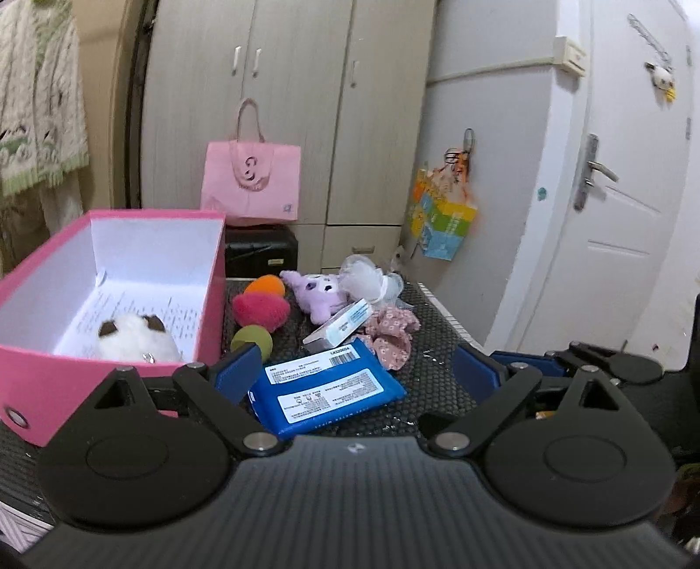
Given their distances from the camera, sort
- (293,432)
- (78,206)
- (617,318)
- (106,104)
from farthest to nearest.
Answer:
(617,318)
(78,206)
(106,104)
(293,432)

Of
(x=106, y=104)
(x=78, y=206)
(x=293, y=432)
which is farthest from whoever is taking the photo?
(x=78, y=206)

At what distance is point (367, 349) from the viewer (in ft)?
1.071

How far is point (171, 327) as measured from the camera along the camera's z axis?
33.2 centimetres

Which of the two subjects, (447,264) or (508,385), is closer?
(508,385)

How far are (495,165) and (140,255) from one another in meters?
0.883

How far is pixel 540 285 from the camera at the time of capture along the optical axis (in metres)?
0.834

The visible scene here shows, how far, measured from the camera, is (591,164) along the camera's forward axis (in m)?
0.684

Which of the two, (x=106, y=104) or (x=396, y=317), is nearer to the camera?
(x=396, y=317)

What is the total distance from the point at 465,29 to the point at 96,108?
138.8 cm

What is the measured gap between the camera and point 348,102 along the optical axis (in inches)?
42.25

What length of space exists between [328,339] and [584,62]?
0.872 m

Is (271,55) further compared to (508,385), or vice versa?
(271,55)

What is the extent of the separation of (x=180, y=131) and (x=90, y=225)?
735 millimetres

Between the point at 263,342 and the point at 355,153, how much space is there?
1.011 metres

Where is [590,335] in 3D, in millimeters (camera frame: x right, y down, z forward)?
(909, 246, 996)

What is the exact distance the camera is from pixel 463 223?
0.930 meters

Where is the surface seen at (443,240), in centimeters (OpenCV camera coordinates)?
(27.3, -9.2, 96.6)

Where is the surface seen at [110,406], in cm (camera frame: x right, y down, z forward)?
(-7.2, 4.0, 7.1)

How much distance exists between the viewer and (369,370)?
0.300 m

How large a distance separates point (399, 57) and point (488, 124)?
483 mm

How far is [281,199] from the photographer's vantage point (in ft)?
3.275

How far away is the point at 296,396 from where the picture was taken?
0.267 m
